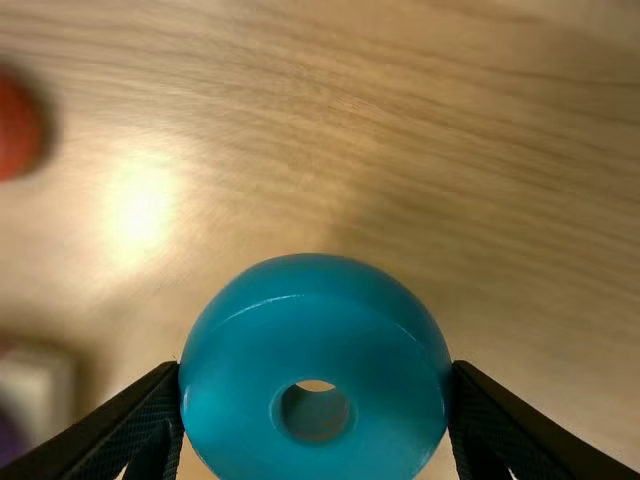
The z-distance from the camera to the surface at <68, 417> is 169 mm.
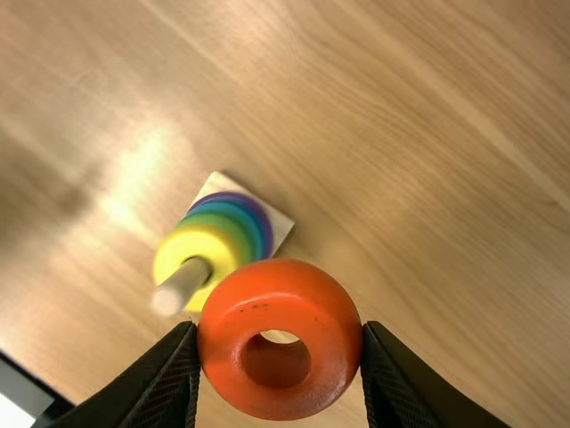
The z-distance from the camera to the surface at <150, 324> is 331 mm.
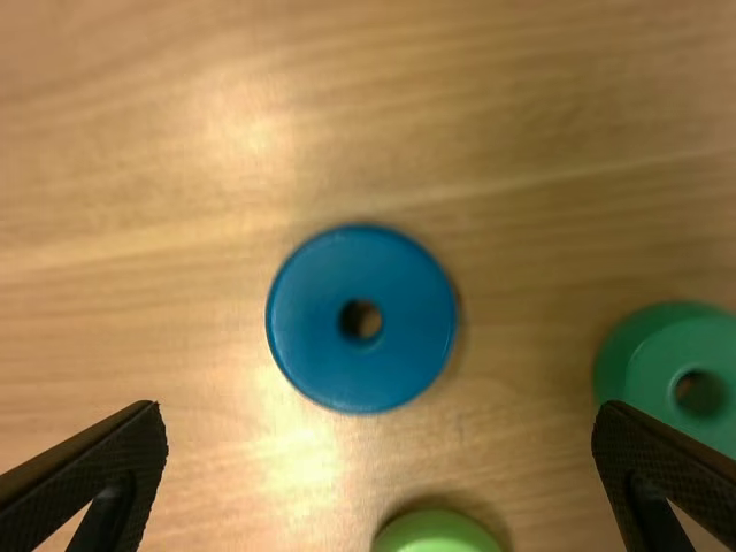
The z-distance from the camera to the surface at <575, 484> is 168 mm.
